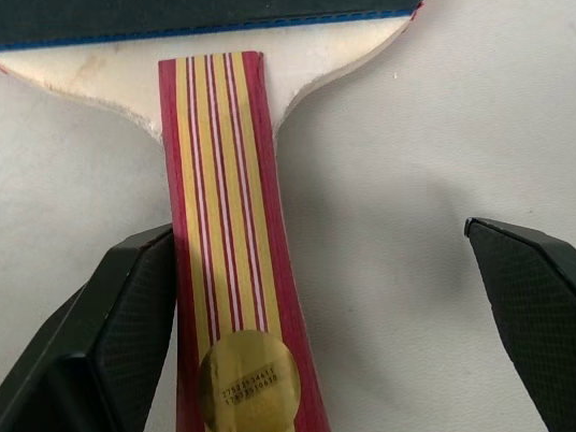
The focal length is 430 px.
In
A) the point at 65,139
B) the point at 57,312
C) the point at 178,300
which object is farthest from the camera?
the point at 65,139

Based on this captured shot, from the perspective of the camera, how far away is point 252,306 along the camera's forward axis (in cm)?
8.2

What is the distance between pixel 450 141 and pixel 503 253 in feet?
0.152

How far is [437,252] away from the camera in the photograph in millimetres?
114

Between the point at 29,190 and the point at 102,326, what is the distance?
0.069 m

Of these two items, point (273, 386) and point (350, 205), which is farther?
point (350, 205)

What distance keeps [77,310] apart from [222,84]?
5.6 cm

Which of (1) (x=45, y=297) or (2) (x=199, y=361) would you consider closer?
(2) (x=199, y=361)

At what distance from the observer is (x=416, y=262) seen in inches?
4.45

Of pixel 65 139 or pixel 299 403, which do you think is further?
pixel 65 139

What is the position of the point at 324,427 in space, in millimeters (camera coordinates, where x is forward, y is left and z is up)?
(81, -7, -40)

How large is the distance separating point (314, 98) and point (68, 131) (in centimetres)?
7.0

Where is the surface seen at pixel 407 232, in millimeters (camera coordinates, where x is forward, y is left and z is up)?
(115, -32, -4)

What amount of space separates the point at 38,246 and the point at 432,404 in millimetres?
107

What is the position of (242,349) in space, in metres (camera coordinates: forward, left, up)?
(0.079, 0.008, -0.025)

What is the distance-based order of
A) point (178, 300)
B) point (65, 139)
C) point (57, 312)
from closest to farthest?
point (57, 312) < point (178, 300) < point (65, 139)

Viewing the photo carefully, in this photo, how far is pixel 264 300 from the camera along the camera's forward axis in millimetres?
83

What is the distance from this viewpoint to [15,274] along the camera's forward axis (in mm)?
106

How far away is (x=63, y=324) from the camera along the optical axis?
0.203ft

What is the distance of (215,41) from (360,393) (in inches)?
3.85

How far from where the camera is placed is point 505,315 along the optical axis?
8.8 centimetres

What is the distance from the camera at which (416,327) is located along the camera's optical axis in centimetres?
10.9

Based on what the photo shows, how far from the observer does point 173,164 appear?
3.60 inches
